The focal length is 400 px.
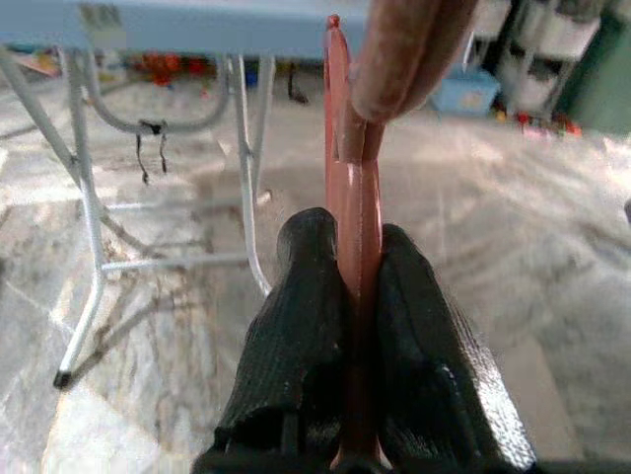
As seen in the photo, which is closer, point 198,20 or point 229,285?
point 198,20

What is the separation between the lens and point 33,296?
978 millimetres

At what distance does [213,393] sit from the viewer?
847 mm

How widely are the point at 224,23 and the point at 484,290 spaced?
102.5 centimetres

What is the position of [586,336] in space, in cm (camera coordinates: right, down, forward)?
(71.4, 27.4, 106.5)

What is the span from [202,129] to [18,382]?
64.7 cm

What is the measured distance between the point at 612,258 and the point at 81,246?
65.16 inches

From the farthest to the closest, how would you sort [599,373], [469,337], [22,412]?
1. [599,373]
2. [22,412]
3. [469,337]

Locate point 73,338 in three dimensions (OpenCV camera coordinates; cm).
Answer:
(-51.5, 22.3, 84.7)

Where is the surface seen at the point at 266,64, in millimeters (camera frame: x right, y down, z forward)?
(-89, -296, 709)

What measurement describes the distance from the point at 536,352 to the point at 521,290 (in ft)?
0.687

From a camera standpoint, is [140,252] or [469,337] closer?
[469,337]

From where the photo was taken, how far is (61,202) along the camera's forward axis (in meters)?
1.244

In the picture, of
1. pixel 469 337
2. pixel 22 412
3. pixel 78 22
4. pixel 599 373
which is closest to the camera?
pixel 469 337

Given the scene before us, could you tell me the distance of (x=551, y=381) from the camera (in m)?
0.944

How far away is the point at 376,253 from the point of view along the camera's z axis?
0.073 meters

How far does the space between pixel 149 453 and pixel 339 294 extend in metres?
0.860

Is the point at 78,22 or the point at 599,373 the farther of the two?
the point at 599,373

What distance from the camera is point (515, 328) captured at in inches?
41.41

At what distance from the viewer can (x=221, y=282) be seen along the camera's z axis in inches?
42.15

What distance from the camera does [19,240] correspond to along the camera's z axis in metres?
1.110

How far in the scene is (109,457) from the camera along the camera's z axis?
0.742 m

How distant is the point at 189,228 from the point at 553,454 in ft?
3.470
